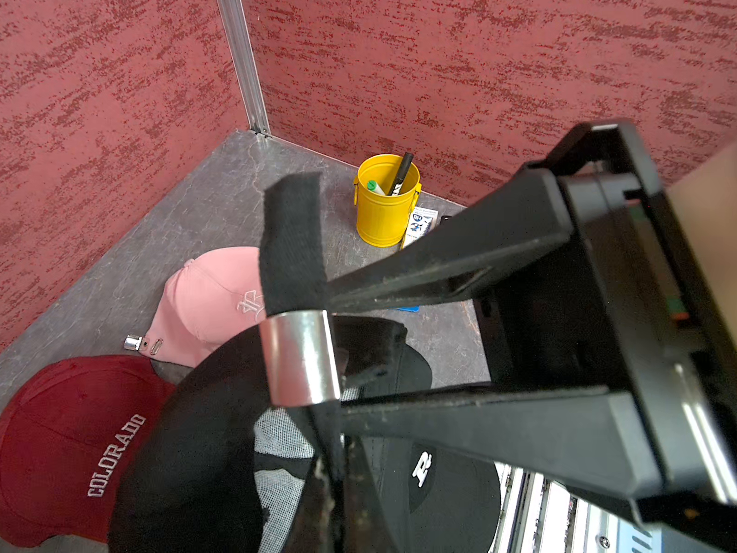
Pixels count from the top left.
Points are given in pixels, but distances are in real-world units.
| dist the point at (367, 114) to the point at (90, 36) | 17.7 in |
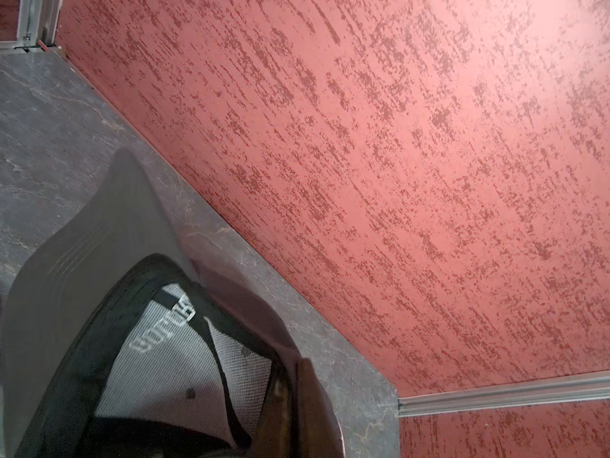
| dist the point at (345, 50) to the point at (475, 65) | 6.6 in |
